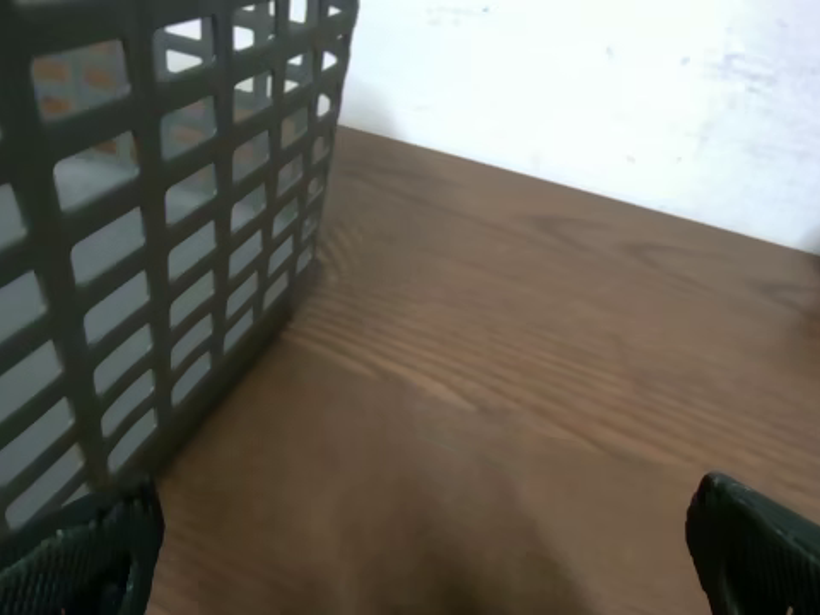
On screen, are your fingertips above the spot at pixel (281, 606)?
yes
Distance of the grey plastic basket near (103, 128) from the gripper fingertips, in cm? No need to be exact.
roughly 12 centimeters
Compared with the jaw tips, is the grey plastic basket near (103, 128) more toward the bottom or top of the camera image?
top
